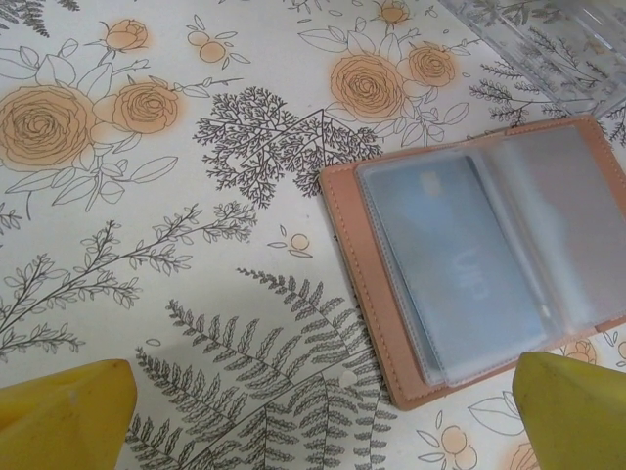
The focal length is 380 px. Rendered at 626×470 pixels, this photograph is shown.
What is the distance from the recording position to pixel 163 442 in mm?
131

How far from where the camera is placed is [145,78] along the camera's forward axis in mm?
171

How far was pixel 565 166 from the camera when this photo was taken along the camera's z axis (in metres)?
0.192

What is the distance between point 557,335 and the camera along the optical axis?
160 mm

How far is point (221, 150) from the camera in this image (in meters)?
0.168

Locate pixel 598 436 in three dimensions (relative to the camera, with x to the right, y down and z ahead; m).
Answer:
(0.050, 0.035, 0.067)

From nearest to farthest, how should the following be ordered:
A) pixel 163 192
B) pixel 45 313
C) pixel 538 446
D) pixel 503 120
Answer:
pixel 538 446 < pixel 45 313 < pixel 163 192 < pixel 503 120

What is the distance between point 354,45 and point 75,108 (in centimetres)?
13.6

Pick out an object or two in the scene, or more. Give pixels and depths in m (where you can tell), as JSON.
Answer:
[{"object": "card holder", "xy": [347, 255], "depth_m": 0.160}, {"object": "flowered table", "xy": [196, 245], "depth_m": 0.153}, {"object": "clear plastic tray", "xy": [548, 39]}]

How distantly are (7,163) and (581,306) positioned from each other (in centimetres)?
24.8

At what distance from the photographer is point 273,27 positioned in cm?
19.3

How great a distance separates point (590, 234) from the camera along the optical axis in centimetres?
18.0

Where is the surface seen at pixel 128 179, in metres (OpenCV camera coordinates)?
(-0.077, -0.023, 0.156)

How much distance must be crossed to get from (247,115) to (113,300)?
0.318ft

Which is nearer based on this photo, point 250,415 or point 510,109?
point 250,415

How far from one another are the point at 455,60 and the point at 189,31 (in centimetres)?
14.1

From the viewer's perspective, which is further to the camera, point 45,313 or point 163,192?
point 163,192

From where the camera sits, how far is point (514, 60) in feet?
0.717
